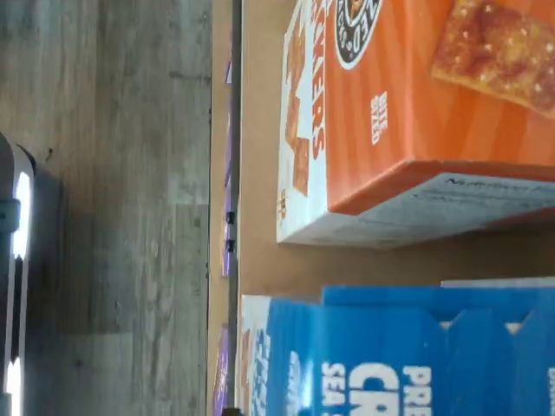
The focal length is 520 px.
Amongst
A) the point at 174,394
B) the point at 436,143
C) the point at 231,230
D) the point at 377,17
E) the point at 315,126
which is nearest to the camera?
the point at 436,143

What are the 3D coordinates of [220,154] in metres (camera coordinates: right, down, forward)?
(-0.122, -0.119, 0.988)

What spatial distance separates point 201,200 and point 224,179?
8.9 cm

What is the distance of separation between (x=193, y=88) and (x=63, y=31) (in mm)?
272

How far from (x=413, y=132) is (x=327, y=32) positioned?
0.100 meters

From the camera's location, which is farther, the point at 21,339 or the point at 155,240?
the point at 155,240

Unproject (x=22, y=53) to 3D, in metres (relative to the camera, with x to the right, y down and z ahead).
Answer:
(-0.505, -0.316, 1.015)

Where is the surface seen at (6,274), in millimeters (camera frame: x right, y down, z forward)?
(-348, 71, 658)

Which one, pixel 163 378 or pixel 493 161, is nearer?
pixel 493 161

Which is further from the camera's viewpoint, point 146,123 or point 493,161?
point 146,123

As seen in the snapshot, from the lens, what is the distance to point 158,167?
1030 millimetres

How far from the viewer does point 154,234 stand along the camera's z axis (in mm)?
1011

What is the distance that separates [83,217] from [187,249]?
202 mm

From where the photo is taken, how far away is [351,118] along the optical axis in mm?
170

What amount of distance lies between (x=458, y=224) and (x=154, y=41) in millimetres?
986

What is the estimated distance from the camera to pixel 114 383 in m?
0.960

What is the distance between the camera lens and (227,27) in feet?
3.382

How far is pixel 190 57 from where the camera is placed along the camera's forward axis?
107.3cm

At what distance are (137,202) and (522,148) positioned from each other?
95.2 cm

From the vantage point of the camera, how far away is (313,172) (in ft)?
0.736

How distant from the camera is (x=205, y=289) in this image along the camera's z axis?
1014mm

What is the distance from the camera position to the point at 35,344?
37.26 inches

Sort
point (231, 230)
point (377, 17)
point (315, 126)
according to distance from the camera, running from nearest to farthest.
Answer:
point (377, 17), point (315, 126), point (231, 230)
